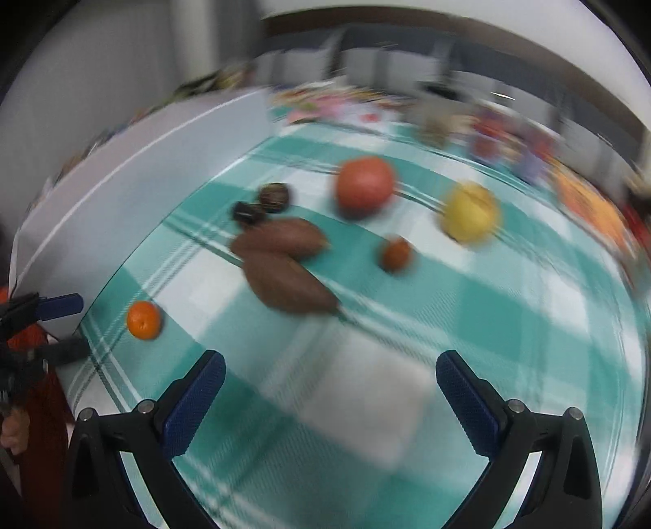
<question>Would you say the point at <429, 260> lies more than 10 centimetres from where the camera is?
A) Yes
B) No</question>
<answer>A</answer>
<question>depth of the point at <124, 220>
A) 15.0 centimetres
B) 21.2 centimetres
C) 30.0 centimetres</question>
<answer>B</answer>
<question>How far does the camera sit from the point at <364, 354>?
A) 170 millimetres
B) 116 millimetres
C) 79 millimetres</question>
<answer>A</answer>
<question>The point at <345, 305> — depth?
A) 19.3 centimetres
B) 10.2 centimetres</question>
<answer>A</answer>
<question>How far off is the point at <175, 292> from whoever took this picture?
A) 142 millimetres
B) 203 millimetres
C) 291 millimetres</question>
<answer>B</answer>
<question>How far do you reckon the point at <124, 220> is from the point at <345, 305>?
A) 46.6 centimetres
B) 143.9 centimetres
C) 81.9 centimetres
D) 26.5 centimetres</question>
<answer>D</answer>
